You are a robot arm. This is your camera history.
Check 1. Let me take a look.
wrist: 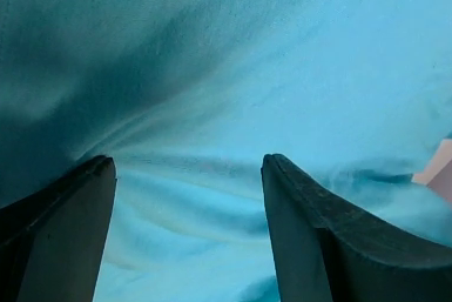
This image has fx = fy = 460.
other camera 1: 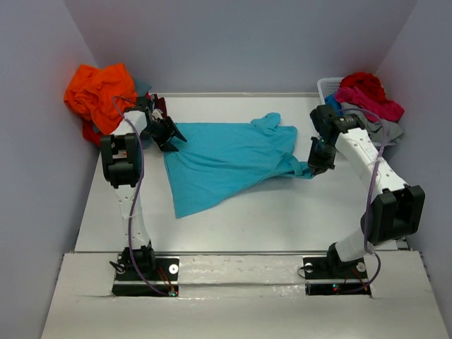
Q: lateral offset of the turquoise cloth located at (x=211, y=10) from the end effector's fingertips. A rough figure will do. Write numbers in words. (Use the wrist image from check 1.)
One centimetre right.

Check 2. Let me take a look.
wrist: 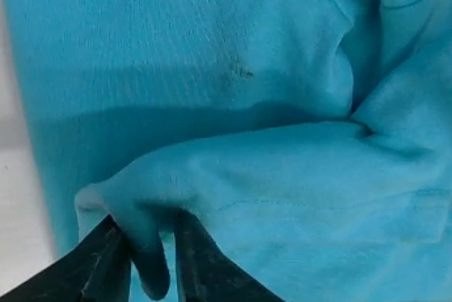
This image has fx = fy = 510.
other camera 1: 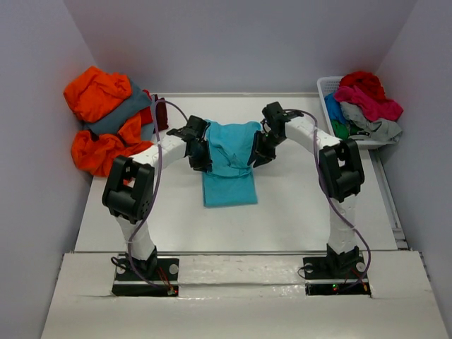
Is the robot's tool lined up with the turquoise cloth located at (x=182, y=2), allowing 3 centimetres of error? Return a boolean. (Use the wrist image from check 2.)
False

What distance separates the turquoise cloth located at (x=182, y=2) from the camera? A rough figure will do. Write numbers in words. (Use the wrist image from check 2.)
Fifteen centimetres.

